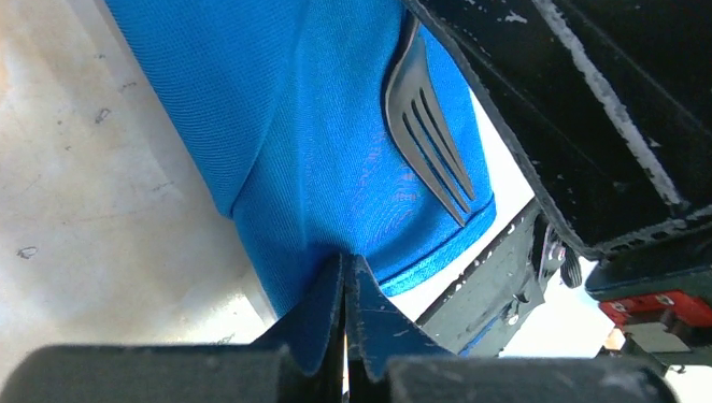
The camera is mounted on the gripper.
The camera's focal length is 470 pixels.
In terms of distance to the camera, which is greater: point x=684, y=190 or point x=493, y=71?
point x=493, y=71
Camera-to-point x=313, y=106 range? Answer in inches. Number only.
4.4
Next, the distance between point x=684, y=190 and point x=493, y=71. Answer in inches. Number only.
1.7
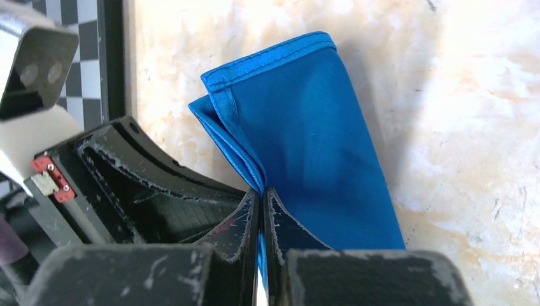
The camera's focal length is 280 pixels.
In terms of distance to the camera, which is greater: point x=144, y=112 or point x=514, y=256?
point x=144, y=112
Camera-to-point x=184, y=169 range? Answer in inches. Number only.
6.4
Next, the distance between point x=144, y=112 and point x=514, y=256. Answer in inches. Number only.
11.0
